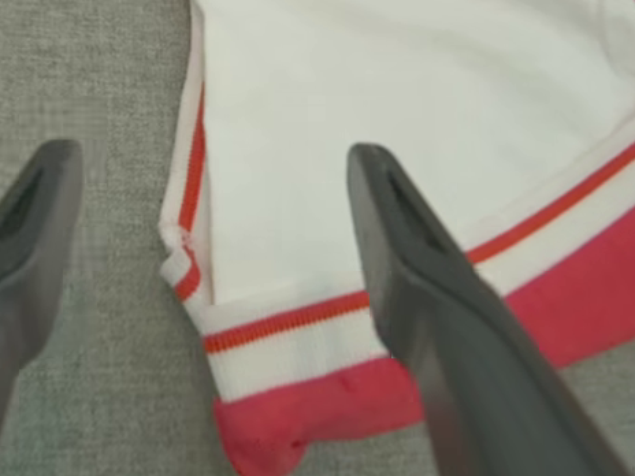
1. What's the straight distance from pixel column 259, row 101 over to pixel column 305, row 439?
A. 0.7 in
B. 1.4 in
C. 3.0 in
C. 3.0 in
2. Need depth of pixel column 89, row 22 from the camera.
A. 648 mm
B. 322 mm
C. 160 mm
C. 160 mm
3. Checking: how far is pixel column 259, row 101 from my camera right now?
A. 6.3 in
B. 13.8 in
A. 6.3 in
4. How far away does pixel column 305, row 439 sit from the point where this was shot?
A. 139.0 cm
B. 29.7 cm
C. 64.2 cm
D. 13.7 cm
D. 13.7 cm
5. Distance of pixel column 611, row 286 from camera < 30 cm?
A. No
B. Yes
B. Yes
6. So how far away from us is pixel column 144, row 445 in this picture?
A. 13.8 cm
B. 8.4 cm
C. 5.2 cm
A. 13.8 cm
